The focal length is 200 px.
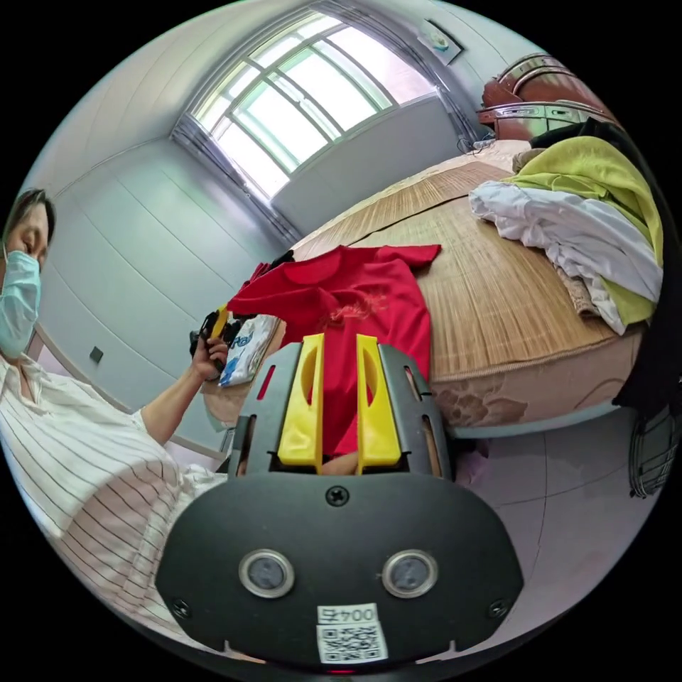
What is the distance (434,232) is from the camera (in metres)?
0.60

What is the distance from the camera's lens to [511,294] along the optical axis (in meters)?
0.30

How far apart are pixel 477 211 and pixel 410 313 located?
0.46m

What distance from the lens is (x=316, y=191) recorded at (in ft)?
7.73

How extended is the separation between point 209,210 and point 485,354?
3.62 meters

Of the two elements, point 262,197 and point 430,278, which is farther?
point 262,197

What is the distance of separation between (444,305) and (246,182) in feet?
12.08

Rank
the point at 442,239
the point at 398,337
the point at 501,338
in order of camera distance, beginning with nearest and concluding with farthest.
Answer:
the point at 501,338 < the point at 398,337 < the point at 442,239

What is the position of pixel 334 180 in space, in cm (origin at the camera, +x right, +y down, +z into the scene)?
(-7.1, -226.0, 214.1)

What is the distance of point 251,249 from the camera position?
2839 mm

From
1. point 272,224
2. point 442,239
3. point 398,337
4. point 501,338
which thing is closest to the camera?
point 501,338

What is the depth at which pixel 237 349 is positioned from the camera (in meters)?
0.95

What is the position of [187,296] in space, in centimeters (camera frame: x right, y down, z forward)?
(-194.1, -66.4, 206.5)

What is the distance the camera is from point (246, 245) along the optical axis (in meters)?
2.76

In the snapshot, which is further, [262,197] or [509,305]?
[262,197]

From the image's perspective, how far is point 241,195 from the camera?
8.176 feet

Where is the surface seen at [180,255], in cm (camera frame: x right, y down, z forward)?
(-208.8, -121.8, 195.5)

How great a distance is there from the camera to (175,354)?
191.3cm

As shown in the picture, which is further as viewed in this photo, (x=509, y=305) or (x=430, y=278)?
(x=430, y=278)

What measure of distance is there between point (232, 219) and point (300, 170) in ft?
4.29

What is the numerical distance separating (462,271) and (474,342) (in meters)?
0.21

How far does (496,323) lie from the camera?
298 millimetres

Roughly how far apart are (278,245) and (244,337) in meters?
2.94
